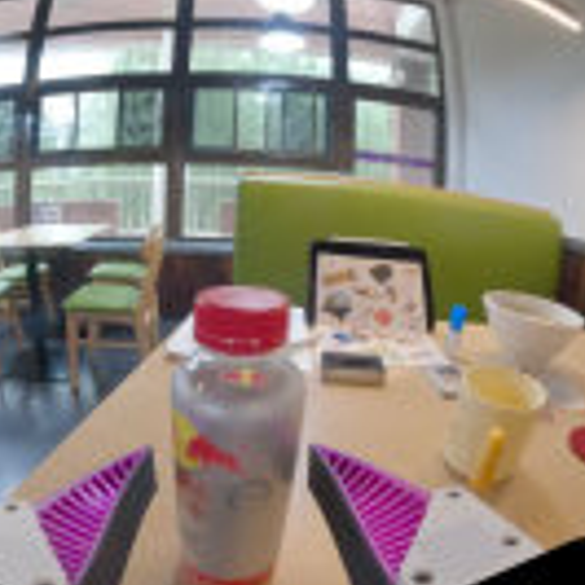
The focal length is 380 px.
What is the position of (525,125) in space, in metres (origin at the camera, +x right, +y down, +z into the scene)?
(1.525, -1.043, 1.908)

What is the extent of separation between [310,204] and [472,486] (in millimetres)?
1103

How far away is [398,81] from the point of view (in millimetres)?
2871

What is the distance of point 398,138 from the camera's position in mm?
3000

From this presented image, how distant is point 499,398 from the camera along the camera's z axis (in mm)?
361

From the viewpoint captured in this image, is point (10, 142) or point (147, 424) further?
point (10, 142)

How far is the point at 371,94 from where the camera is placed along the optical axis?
286.4cm

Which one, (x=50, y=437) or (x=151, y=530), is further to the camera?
(x=50, y=437)

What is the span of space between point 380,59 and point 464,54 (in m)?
0.763

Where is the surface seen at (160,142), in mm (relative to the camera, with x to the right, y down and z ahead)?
(-1002, -1190, 2735)

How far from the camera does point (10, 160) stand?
2451mm

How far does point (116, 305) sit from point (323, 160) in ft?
6.663

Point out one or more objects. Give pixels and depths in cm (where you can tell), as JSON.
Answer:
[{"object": "small upright picture card", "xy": [371, 288], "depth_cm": 75.9}, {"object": "yellow cup", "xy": [499, 428], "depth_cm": 28.0}, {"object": "wooden table", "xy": [402, 406], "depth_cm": 45.3}, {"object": "clear plastic bottle", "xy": [239, 459]}, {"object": "white bowl", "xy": [534, 327], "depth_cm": 50.4}]

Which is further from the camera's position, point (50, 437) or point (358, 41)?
point (358, 41)

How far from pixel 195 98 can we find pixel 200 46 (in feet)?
1.574

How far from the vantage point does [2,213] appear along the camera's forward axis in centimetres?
256.5

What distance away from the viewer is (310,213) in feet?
4.231

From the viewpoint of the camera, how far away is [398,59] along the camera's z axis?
281.4 cm
